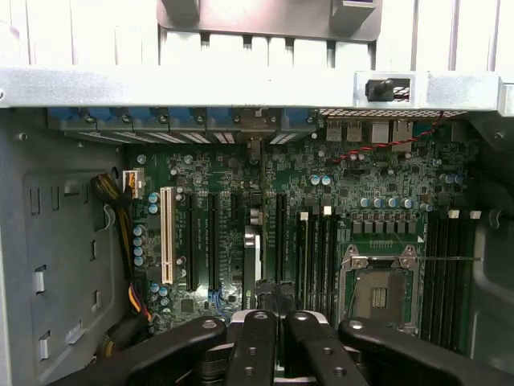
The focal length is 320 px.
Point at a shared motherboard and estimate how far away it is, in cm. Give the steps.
Pixel: (320, 216)
Edge pixels: (134, 225), (454, 226)
Span in pixels = sqrt((454 - 134)^2 + (226 - 225)^2) = 320 px
True span ≈ 29.8 cm
Depth = focal length * true span / span in pixels = 320 * 29.8 / 320 = 29.8 cm
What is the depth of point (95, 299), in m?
0.234
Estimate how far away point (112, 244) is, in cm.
26.3
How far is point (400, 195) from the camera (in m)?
0.294
